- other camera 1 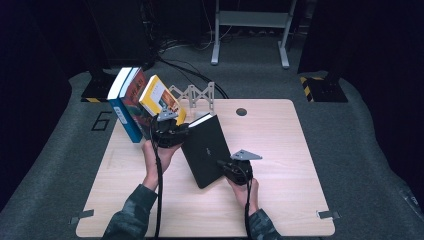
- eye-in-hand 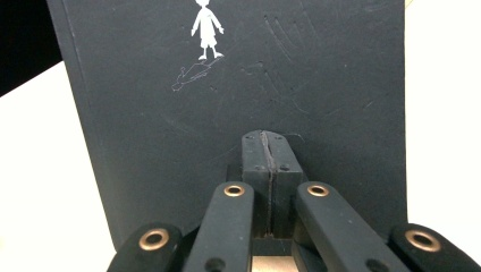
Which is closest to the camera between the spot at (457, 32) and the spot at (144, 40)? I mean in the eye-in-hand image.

spot at (144, 40)

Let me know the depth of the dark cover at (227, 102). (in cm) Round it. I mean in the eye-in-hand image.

12

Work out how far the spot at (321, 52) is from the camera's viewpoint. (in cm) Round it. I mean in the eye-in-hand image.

11

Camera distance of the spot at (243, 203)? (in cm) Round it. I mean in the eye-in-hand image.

6

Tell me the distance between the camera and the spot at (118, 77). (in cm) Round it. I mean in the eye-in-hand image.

12

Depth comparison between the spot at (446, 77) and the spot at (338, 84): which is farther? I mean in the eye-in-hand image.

spot at (446, 77)

